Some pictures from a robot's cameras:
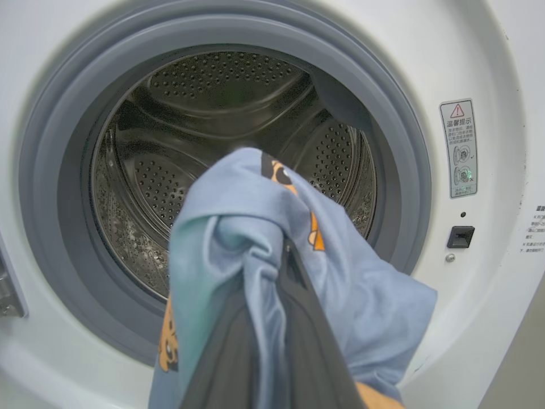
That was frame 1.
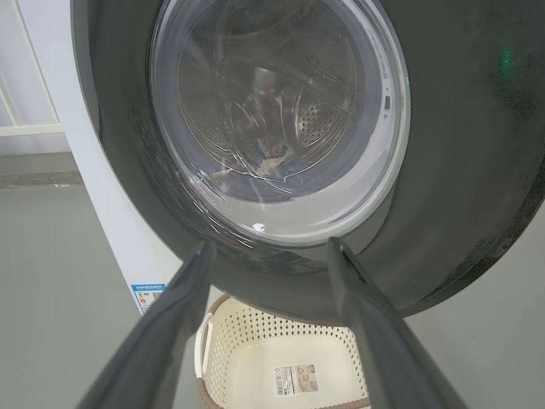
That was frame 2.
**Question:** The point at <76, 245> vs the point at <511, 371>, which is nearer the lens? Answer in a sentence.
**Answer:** Pretty sure it's the point at <511, 371>.

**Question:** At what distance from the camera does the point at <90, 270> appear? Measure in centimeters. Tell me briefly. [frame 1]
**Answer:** Around 24.9 centimeters.

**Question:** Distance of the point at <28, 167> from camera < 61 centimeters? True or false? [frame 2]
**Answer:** false

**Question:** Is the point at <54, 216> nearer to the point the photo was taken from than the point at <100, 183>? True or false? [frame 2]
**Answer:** false

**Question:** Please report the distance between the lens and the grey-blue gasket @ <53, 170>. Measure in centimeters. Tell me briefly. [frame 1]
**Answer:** Roughly 19.4 centimeters.

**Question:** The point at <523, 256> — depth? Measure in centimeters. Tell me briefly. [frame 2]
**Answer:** Around 77.4 centimeters.

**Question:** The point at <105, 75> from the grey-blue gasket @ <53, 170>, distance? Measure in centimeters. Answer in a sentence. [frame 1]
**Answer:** They're about 7.8 centimeters apart.

